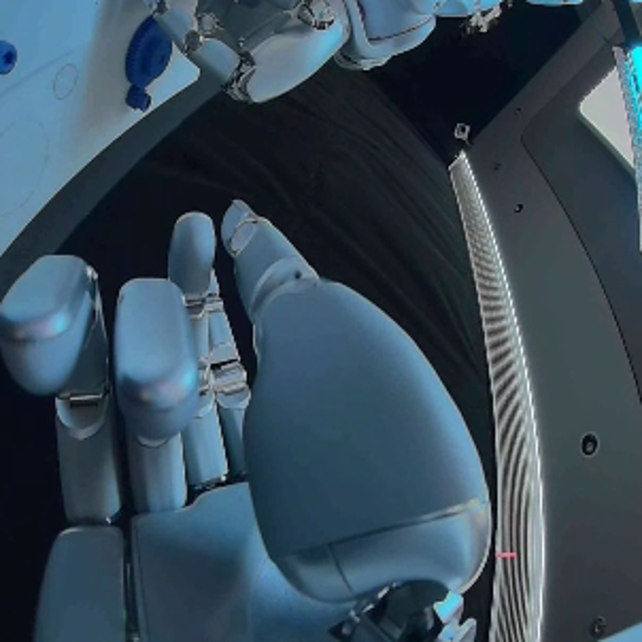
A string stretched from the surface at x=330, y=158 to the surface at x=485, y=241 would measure 4.5 ft.
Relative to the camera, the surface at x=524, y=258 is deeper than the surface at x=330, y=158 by 1.1 ft.
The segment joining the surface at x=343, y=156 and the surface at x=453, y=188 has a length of 5.7 ft.
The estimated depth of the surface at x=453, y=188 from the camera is 8.4 ft.
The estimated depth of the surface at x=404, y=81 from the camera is 8.1 ft.
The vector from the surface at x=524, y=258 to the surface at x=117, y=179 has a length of 6.8 ft.
